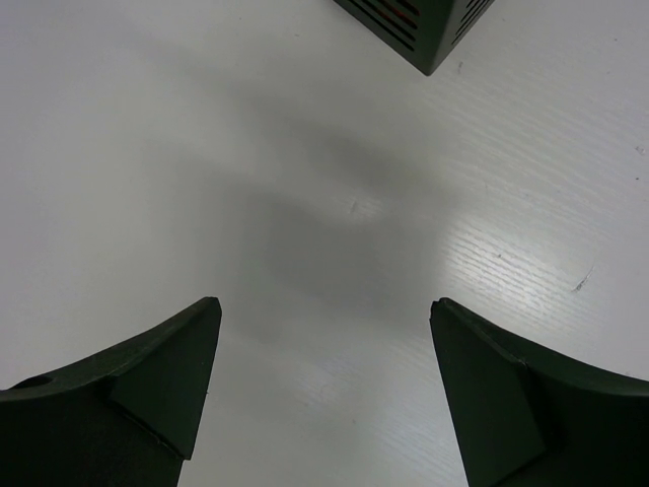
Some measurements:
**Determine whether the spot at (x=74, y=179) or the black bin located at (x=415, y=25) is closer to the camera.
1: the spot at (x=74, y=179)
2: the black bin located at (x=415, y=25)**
2

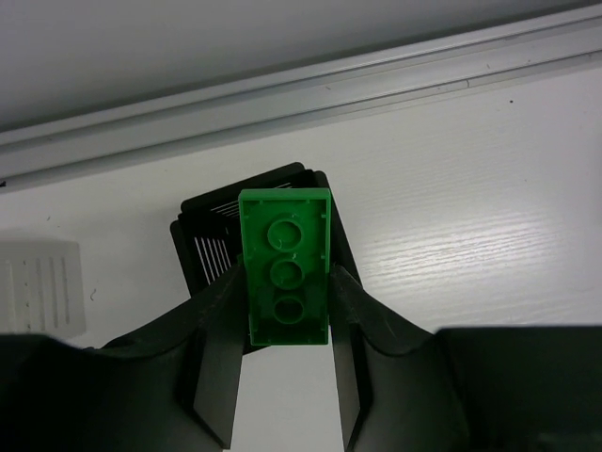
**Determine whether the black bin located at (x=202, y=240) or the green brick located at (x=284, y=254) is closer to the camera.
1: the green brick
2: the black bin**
1

